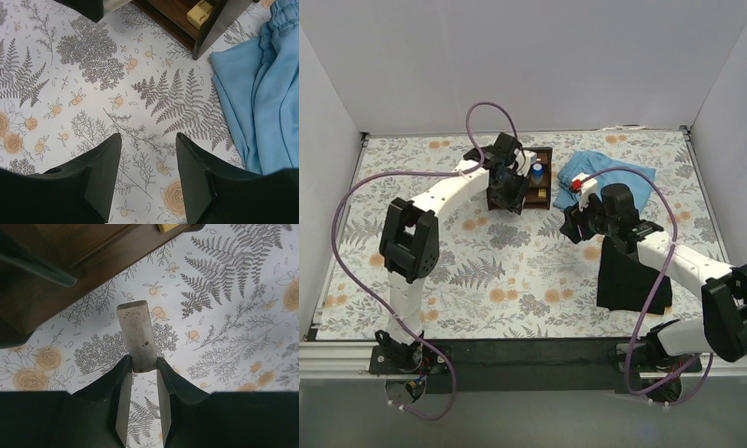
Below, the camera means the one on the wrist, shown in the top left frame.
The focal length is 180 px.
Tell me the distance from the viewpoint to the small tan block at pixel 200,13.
20.3 cm
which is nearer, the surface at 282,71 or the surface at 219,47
The surface at 282,71
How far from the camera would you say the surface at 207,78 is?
25.2 cm
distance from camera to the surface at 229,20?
22.9 cm
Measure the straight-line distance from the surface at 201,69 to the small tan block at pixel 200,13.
7.3 cm
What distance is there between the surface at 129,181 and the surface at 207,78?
17.5 cm
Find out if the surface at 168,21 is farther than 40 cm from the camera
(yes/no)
No
